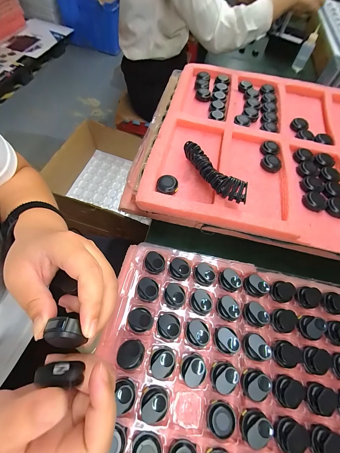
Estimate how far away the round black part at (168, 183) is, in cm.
27.5
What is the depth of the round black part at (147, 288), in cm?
26.0
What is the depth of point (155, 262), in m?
0.272
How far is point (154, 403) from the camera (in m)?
0.198
